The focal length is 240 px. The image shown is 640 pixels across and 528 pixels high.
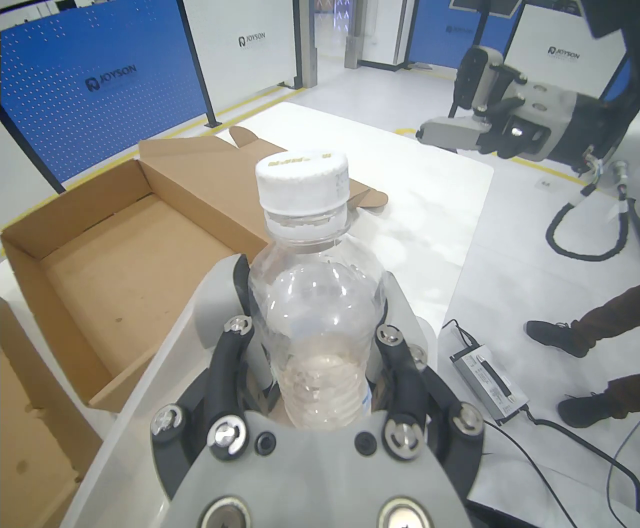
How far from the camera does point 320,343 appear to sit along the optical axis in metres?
0.105

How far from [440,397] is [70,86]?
8.280 feet

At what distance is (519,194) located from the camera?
5.566 feet

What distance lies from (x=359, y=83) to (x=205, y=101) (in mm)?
2073

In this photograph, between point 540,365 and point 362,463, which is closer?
point 362,463

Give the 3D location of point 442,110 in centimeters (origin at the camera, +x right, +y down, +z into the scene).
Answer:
(145.5, -189.0, 264.4)

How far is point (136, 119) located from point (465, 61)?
2.551 meters

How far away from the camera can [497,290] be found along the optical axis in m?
1.195

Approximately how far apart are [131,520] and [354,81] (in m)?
4.204

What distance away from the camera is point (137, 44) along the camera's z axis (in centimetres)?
158.5

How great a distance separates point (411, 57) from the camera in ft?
11.571

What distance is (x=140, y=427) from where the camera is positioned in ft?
0.529

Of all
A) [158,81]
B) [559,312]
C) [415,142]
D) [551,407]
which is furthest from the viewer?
[158,81]

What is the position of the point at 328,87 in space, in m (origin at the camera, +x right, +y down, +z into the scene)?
(0.165, -2.418, 2.996)

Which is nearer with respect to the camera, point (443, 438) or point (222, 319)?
point (443, 438)

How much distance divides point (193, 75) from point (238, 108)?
0.593 m

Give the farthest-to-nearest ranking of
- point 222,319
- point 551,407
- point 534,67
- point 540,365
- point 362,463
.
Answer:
point 534,67, point 540,365, point 551,407, point 222,319, point 362,463

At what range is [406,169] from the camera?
495 millimetres

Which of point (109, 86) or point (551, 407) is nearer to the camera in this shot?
point (551, 407)

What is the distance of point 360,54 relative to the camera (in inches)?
139.51

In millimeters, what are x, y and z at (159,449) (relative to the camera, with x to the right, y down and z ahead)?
(-45, 50, 65)

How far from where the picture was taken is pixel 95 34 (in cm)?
136.1

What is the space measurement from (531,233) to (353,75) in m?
3.312
